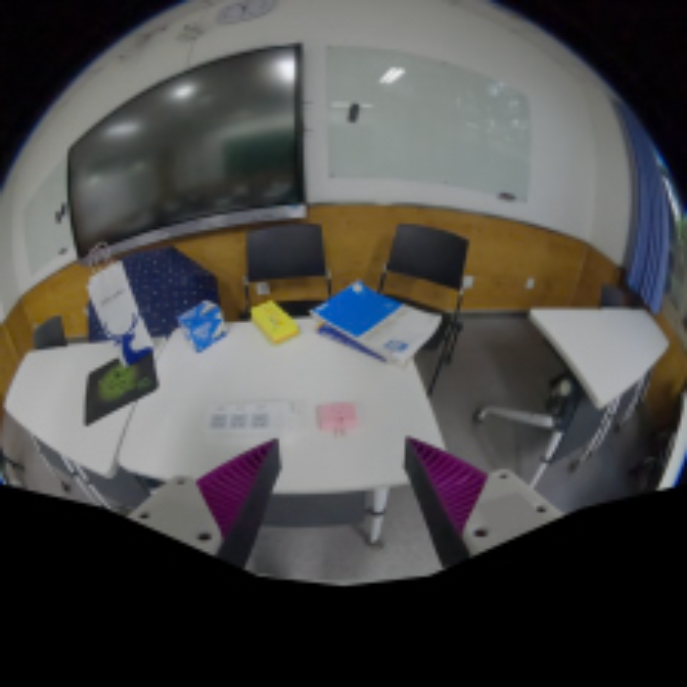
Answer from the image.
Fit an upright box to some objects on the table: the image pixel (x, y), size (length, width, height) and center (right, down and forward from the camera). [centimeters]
pink sticky note pad: [338, 415], [7.8, 4.9, 2.5], [-1.1, 14.6, 51.1] cm

